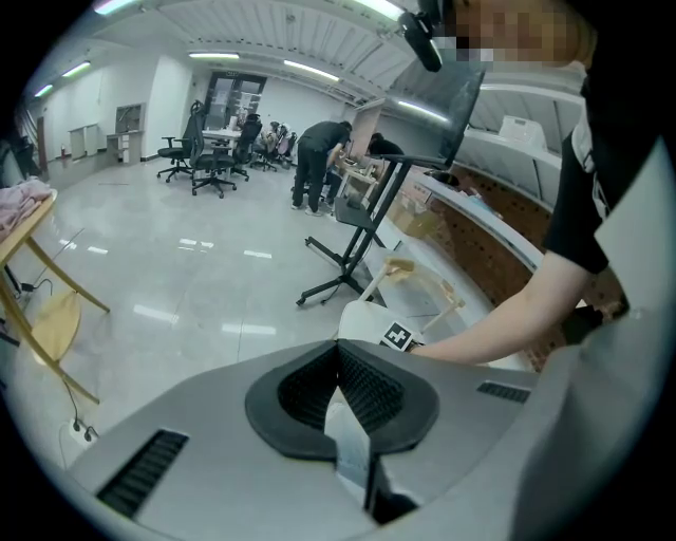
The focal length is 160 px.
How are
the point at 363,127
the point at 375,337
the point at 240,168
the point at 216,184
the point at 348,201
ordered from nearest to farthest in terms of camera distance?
the point at 375,337 → the point at 348,201 → the point at 216,184 → the point at 240,168 → the point at 363,127

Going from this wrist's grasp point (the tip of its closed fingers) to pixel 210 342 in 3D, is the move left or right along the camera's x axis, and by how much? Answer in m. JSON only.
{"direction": "left", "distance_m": 0.657}

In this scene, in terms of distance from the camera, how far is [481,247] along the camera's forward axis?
1.093m

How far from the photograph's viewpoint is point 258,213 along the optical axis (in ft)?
5.706

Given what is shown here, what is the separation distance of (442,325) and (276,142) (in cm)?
432.7

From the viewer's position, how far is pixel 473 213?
0.659 metres

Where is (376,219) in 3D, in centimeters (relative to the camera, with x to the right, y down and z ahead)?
(25.6, -29.7, 96.0)

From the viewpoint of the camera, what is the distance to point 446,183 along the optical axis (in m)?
1.179

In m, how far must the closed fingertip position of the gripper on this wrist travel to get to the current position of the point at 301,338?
0.893

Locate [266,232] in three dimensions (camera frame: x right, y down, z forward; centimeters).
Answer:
(-69.5, -34.1, 152.5)

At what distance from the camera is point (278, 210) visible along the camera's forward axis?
6.489ft

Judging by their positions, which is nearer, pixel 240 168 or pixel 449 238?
pixel 449 238

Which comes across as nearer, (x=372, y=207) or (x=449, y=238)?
(x=372, y=207)

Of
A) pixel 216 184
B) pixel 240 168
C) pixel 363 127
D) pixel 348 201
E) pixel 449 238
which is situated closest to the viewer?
pixel 348 201

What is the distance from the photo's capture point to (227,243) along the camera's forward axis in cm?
121.1

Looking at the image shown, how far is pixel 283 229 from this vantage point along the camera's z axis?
168.6cm

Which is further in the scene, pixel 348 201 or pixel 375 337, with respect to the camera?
pixel 348 201

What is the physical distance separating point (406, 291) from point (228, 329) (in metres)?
1.375

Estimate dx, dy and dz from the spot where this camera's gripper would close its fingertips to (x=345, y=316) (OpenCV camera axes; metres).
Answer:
(0.032, 0.137, 0.483)

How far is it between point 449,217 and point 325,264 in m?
1.350

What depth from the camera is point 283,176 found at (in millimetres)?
3329

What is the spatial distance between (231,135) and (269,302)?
2.421 metres

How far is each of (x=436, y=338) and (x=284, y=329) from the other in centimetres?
108.6

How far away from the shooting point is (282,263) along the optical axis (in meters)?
1.296

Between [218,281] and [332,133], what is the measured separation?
6.314 ft

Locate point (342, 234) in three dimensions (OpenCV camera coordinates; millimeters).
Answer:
(98, -445, 2147)

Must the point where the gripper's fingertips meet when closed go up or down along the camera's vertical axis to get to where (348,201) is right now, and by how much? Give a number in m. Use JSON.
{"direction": "up", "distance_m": 0.515}
